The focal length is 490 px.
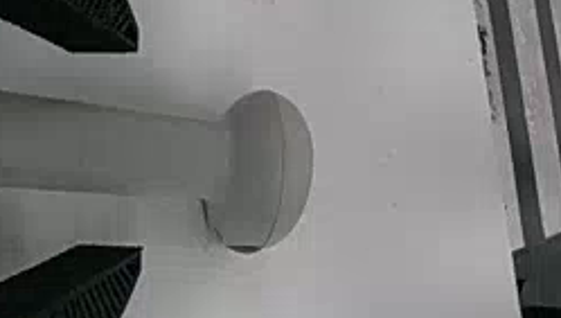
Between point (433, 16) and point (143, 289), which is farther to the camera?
point (433, 16)

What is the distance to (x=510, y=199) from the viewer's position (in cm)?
245.4

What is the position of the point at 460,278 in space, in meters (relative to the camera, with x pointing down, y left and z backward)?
(0.106, -0.159, -0.426)

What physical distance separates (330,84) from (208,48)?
10.1 centimetres

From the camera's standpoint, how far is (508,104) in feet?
8.617

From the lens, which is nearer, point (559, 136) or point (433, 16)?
point (433, 16)

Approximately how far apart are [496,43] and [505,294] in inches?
98.17

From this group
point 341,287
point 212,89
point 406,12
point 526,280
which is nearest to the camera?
point 212,89

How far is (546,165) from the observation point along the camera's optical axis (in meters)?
2.937

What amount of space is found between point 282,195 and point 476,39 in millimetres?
412

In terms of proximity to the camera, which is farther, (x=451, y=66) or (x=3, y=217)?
(x=451, y=66)

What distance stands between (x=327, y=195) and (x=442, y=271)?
0.154 m

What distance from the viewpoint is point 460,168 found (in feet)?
1.490

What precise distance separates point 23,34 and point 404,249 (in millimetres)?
286

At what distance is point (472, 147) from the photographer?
476 millimetres

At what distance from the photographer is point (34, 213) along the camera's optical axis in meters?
0.194

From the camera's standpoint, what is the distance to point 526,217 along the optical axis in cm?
259.4

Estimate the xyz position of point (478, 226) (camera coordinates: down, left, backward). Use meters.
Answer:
(0.065, -0.191, -0.463)

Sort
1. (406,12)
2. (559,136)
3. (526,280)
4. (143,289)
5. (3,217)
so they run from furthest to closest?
(559,136) > (526,280) > (406,12) > (143,289) > (3,217)

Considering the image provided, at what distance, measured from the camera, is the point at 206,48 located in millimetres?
265

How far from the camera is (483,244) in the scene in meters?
0.465

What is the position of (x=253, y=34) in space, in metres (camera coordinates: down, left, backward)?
(-0.074, 0.016, -0.291)

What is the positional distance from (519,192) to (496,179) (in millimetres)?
2323
